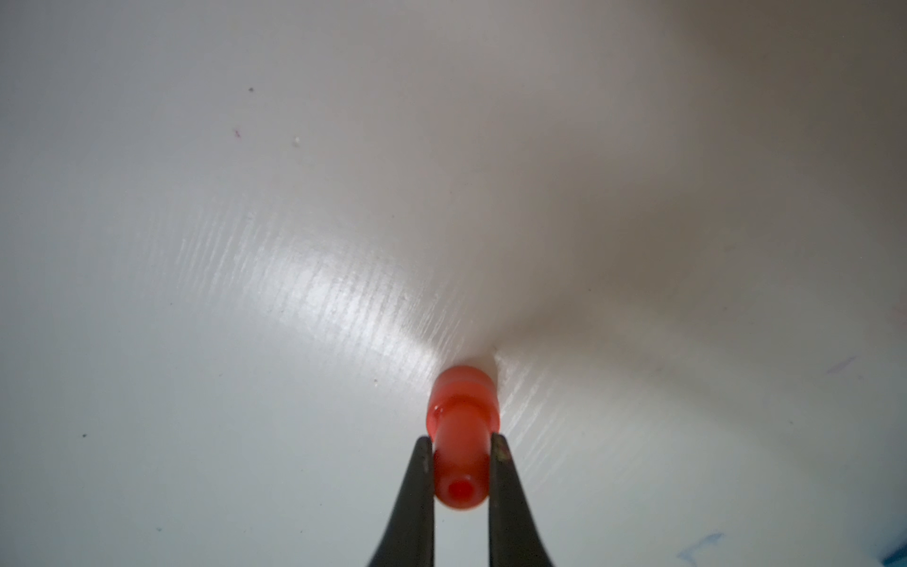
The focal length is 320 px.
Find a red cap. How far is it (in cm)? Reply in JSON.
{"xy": [464, 414], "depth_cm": 9.7}
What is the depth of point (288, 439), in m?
0.126
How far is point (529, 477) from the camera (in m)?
0.135
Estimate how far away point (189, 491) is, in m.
0.132
